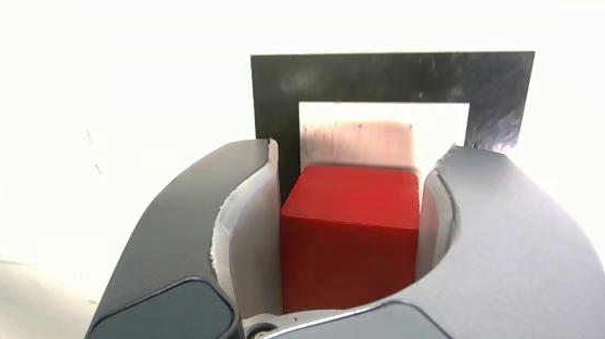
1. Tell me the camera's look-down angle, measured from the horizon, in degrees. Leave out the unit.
66
